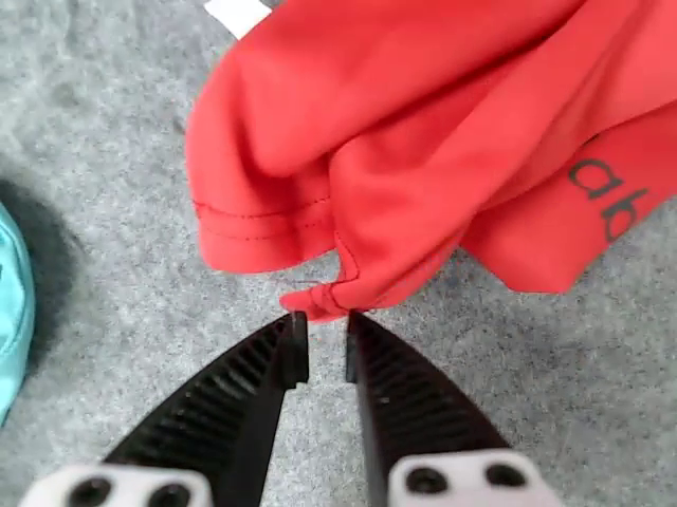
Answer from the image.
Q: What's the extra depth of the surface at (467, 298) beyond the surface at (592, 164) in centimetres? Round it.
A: 3 cm
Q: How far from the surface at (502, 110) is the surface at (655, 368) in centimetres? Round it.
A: 11 cm
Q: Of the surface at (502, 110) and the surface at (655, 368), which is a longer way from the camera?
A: The surface at (655, 368)
